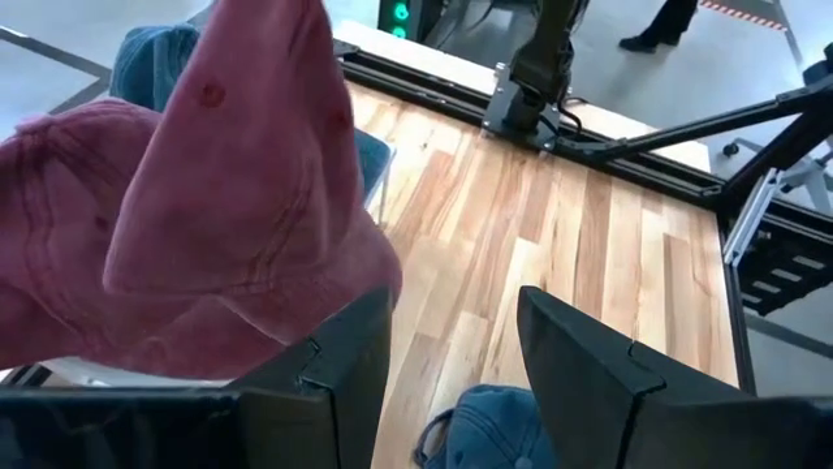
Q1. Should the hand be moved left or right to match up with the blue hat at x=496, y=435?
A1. Right

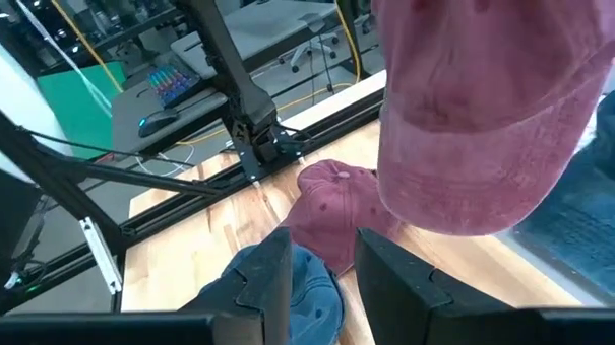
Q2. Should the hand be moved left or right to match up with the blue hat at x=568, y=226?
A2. Right

